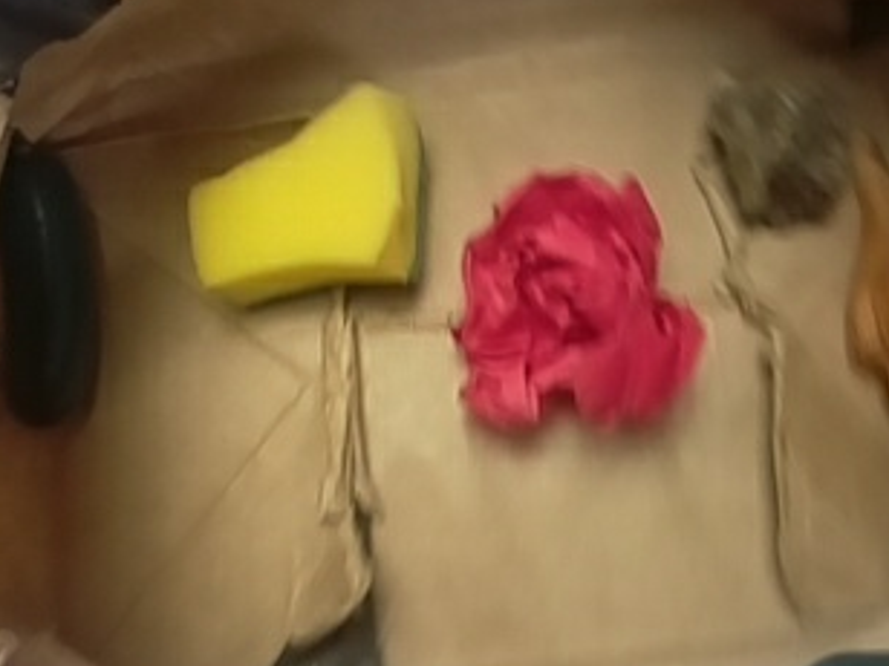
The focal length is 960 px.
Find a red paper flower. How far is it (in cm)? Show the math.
Location: (567, 318)
Endpoints: (575, 171), (582, 413)
Size in pixels = sqrt((582 - 575)**2 + (413 - 171)**2) = 242 px
Actual size ~ 5.7 cm
Distance from the camera = focal length * actual size / size in pixels = 960 * 5.7 / 242 = 22.6 cm
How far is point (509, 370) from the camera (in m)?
0.226
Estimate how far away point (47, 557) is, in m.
0.252
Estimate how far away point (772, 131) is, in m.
0.232
